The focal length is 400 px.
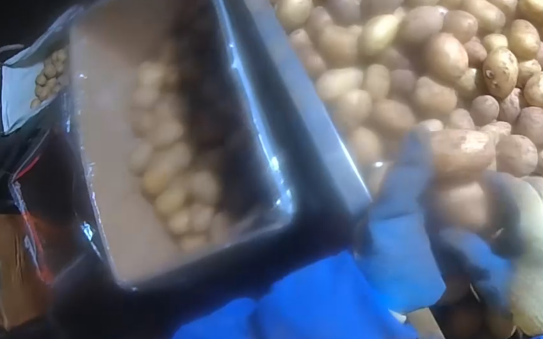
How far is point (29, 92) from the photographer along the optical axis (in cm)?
78.5

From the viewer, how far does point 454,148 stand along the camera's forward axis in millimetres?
258

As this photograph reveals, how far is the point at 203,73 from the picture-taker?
69.2cm

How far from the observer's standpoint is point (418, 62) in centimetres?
39.5

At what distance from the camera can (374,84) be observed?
41.9 centimetres

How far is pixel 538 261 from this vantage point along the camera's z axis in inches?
8.62

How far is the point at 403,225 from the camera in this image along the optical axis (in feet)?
0.871

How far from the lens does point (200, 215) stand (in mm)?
626
